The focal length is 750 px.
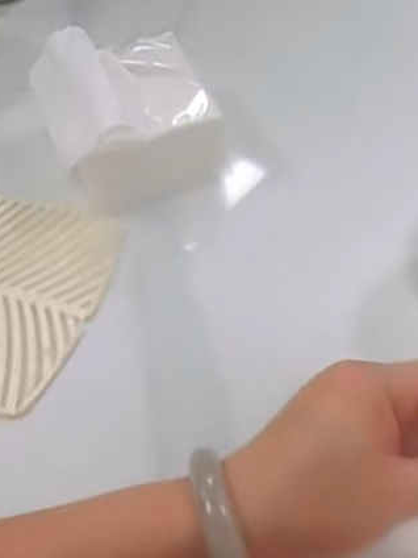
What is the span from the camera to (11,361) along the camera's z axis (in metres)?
0.412

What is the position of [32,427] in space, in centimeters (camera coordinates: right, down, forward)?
(-9.3, 7.8, 38.8)

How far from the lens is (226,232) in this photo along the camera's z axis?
1.540 feet

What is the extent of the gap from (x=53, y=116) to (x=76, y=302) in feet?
0.377

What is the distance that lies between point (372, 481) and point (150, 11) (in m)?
0.465

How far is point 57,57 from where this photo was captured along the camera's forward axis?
0.471m

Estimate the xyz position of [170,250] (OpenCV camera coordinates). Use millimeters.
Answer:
(-23, -16, 453)

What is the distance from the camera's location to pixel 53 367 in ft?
1.334

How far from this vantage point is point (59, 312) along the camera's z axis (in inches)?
16.89

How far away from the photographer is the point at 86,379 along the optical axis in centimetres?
39.8

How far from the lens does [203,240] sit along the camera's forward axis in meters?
0.463

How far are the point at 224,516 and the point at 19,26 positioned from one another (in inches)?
18.29

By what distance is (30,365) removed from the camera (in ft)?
1.339

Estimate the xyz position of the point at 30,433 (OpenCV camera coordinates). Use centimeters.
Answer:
(-9.3, 8.1, 38.6)

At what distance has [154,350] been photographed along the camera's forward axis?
409mm

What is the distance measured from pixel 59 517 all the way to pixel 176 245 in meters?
0.211

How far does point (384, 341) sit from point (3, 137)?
0.326 m

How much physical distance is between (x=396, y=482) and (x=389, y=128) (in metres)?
0.320
